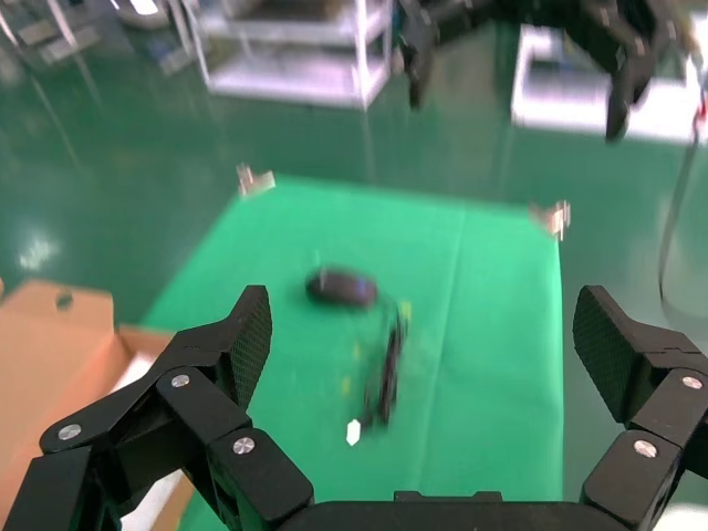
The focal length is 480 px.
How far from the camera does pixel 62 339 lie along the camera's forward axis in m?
0.62

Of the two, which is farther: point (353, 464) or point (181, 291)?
point (181, 291)

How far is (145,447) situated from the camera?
0.334ft

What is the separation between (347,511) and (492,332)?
1.962 ft

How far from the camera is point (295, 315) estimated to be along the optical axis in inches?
26.73

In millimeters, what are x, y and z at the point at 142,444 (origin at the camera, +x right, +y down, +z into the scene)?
(-43, 36, 101)

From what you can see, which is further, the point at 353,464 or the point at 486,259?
the point at 486,259

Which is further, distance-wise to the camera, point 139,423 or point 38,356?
point 38,356

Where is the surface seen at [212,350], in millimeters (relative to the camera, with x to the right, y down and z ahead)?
(-35, 21, 122)

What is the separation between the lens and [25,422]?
0.54m

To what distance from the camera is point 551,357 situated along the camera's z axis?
1.968 feet

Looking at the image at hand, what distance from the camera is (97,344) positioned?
0.61 metres

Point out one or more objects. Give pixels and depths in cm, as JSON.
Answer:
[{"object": "mouse", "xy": [342, 288], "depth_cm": 67.4}]

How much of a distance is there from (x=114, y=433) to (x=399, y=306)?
0.59 m

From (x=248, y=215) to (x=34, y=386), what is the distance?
0.40 metres

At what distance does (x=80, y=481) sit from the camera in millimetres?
83

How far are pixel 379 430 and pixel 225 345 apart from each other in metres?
0.47

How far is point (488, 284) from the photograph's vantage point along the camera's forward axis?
0.70 m
